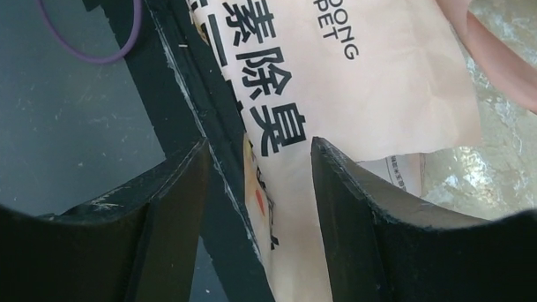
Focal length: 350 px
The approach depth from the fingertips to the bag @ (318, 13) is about 0.056 m.
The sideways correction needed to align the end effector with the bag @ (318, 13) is 0.028 m right.
